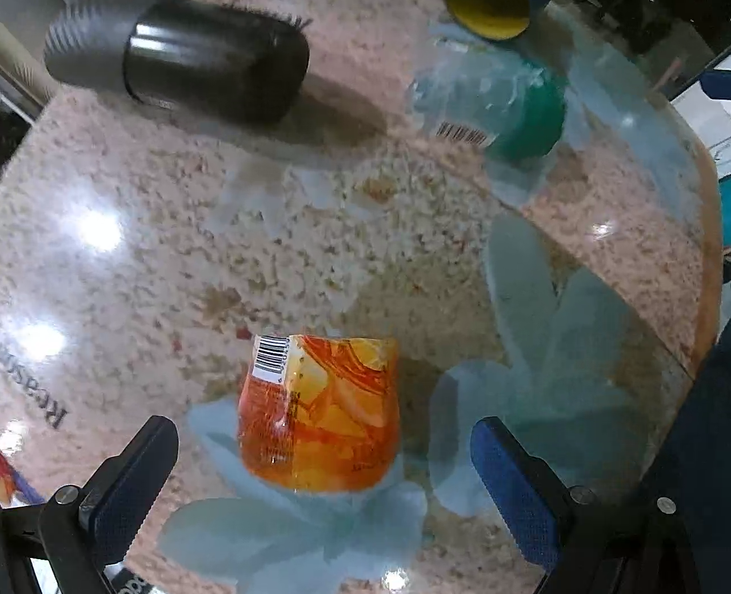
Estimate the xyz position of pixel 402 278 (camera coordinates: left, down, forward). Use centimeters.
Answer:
(-1.9, -1.0, 18.2)

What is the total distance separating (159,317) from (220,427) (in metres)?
0.067

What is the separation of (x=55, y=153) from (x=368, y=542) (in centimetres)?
33.9

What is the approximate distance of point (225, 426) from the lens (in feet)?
0.529

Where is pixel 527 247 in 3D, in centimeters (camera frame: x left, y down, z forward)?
(-9.8, -3.0, 19.5)

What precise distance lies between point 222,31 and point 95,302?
0.540 ft

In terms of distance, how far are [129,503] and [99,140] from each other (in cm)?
23.0

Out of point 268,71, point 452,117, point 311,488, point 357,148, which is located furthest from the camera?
point 357,148

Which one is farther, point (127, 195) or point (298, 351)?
point (127, 195)

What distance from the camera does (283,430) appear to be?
0.106m

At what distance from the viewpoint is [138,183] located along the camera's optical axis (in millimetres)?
172

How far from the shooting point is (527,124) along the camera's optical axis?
153 mm

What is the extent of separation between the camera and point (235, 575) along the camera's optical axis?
0.486ft

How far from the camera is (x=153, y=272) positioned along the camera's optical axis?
0.547 feet

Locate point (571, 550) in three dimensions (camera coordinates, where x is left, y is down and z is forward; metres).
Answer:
(-0.045, 0.050, 0.049)

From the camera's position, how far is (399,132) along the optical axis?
0.194 m

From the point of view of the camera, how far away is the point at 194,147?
17.8 centimetres

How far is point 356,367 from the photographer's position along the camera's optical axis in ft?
0.380

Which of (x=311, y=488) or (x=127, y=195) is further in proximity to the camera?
(x=127, y=195)

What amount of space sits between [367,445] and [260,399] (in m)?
0.041

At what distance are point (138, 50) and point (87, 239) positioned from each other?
0.386ft

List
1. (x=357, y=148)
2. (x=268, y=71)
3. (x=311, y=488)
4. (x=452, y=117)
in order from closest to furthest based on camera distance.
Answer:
(x=311, y=488) < (x=268, y=71) < (x=452, y=117) < (x=357, y=148)

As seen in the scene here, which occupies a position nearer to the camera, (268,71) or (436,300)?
(268,71)
